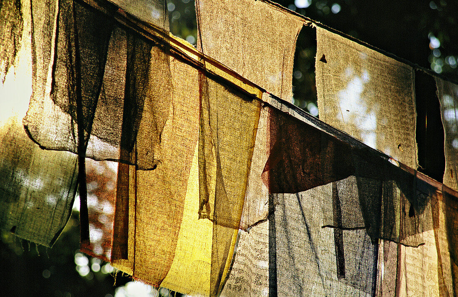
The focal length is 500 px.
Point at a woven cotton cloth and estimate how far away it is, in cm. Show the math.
Location: (366, 95)
Opposite edges: (316, 28), (415, 168)
Apparent size = √((415 − 316)² + (168 − 28)²) = 171 px
Real size ≈ 36.0 cm
Distance from the camera = focal length × real size / apparent size = 500 × 36.0 / 171 = 105.3 cm
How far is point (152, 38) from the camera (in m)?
0.753
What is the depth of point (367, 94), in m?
1.047
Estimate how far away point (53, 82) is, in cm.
68.2
